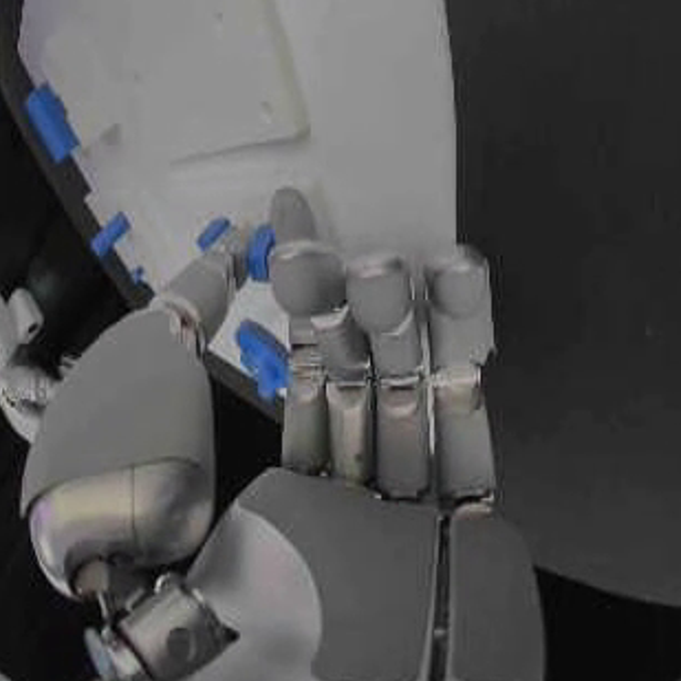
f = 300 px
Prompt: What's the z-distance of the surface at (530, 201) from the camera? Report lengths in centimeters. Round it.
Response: About 9 centimeters

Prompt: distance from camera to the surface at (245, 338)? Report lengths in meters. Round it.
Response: About 0.23 meters

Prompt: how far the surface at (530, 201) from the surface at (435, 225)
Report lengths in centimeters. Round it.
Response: About 4 centimeters

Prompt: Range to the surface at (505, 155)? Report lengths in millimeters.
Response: About 83 millimeters

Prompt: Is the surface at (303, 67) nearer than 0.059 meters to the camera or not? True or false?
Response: False

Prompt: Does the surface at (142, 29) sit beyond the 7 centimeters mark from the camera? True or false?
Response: True

